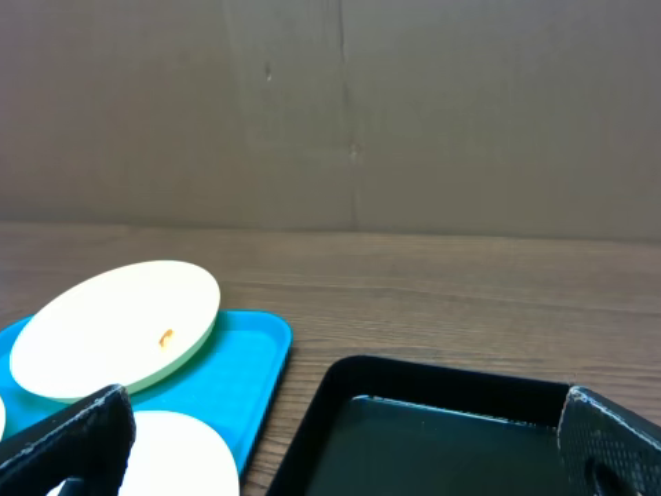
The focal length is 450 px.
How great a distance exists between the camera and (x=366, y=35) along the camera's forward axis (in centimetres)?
53.6

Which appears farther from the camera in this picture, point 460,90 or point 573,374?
point 460,90

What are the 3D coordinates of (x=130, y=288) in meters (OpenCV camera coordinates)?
(-0.214, 0.043, 0.484)

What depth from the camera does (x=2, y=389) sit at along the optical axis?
1.312 feet

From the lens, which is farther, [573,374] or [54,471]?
[573,374]

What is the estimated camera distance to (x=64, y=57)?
65.9cm

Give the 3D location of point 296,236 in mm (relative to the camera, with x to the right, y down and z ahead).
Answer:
(-50, -18, 669)

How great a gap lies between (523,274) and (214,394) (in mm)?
361

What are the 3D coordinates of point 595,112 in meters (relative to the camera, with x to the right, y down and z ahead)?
(0.310, -0.159, 0.508)

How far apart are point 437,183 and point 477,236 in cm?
9.4

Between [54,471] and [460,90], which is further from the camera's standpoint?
[460,90]

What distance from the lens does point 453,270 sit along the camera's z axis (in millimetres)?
531

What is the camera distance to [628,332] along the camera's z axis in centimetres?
39.9

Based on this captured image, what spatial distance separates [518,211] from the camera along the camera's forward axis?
1.922ft

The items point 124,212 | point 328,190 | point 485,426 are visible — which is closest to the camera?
point 485,426

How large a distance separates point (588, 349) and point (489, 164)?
0.884 ft

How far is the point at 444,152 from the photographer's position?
57.7 cm

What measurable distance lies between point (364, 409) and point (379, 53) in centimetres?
41.6

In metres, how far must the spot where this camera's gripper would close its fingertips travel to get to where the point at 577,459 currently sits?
0.047

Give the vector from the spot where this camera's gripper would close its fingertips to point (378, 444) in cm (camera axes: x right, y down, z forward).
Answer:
(3.0, 10.0, 21.0)

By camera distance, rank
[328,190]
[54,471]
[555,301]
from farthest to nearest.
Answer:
[328,190], [555,301], [54,471]

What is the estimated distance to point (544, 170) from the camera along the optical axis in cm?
55.3

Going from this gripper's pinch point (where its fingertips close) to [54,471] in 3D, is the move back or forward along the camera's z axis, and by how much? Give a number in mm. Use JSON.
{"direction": "back", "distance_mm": 23}

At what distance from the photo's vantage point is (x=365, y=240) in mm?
632

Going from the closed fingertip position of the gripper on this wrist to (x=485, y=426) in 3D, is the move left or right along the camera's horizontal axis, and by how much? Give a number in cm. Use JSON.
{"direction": "right", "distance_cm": 10.7}

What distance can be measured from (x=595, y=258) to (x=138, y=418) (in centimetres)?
51.5

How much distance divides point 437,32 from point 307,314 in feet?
1.171
